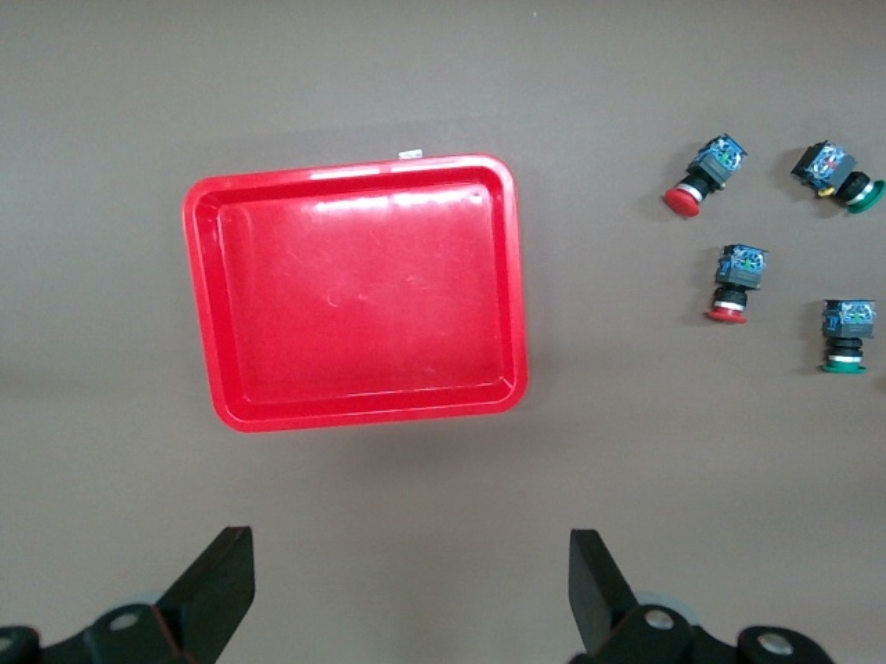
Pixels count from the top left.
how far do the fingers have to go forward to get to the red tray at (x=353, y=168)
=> Around 38 cm forward.
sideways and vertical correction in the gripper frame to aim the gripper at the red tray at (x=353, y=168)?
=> You'd move 8 cm to the left and 20 cm up.
